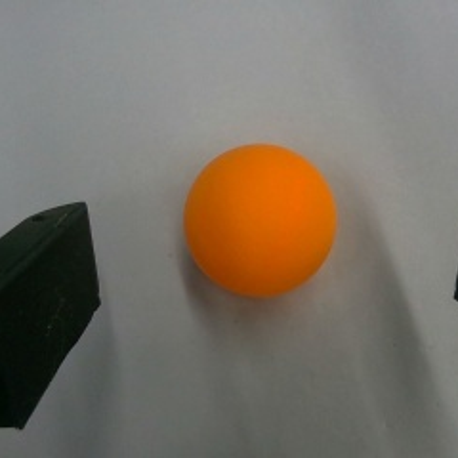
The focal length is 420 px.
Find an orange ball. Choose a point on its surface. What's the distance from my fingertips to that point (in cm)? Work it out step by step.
Where the fingertips would meet: pixel (280, 252), depth ≈ 11.2 cm
Orange ball: pixel (260, 220), depth ≈ 9.8 cm
Forward = object depth - fingertip depth = 9.8 - 11.2 = -1.4 cm
Right of the fingertips ≈ -0.6 cm
Down from the fingertips ≈ -0.8 cm
Straight-line distance = √(forward² + right² + down²) = √((-1.4)² + (-0.6)² + (-0.8)²) = 1.7 cm
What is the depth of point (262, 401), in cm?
12.3
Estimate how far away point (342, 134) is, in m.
0.138
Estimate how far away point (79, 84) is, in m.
0.144
